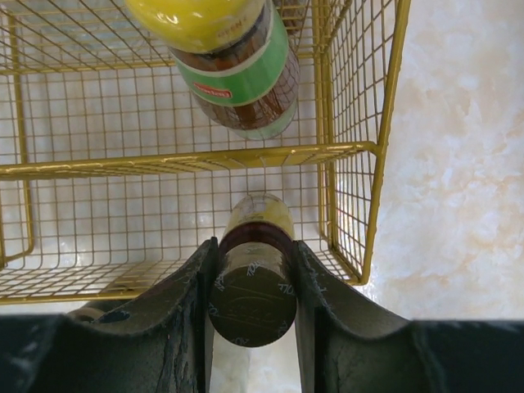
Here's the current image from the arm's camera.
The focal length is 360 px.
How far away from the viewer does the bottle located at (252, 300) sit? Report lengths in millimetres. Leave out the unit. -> 110
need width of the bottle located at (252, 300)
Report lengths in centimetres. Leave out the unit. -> 2.4
